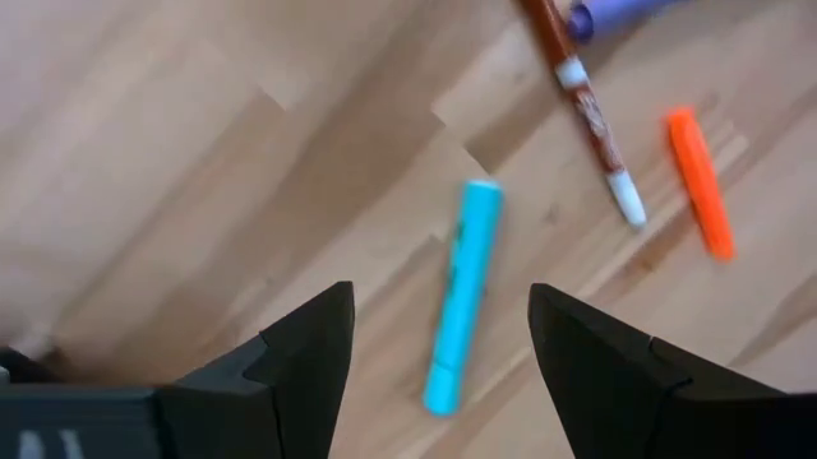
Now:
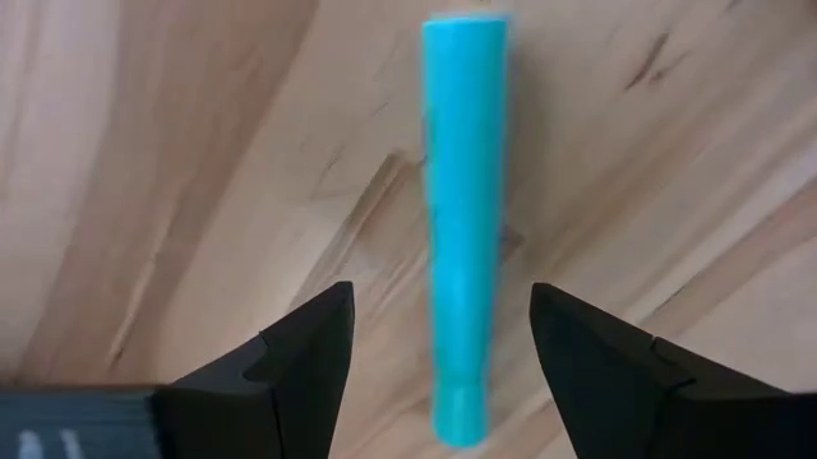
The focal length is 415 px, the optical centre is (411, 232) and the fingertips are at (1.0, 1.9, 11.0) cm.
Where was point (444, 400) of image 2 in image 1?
[435, 382]
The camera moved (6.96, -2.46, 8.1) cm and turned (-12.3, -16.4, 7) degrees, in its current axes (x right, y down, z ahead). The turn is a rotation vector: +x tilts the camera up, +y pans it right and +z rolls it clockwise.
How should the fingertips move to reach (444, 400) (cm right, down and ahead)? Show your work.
In image 1: (435, 382)
Lens distortion: small
Corrected for the turn = (435, 382) rotated by (12.3, 16.4, -7) degrees = (569, 282)
Parallax in x = 569 - 444 = 125 px
Pixels from centre = 569 - 411 = 158 px
Depth = (focal length * move right - pixels from centre * move ahead) / parallax = (415 * 6.96 - 158 * 8.1) / 125 = (2888.4 - 1279.8) / 125 = 1608.6 / 125 = 12.9 cm
Right of the camera = (x - centre x) * depth / focal length = (444 - 411) * 12.9 / 415 = 1.0 cm
Down from the camera = (y - centre y) * depth / focal length = (400 - 232) * 12.9 / 415 = 5.2 cm
Offset = (right, down, depth) - fingertips = (1.0, 5.2, 12.9) - (1.0, 1.9, 11.0) = (0.0, 3.3, 1.9) cm
Would closing now pinch that exact spot? no
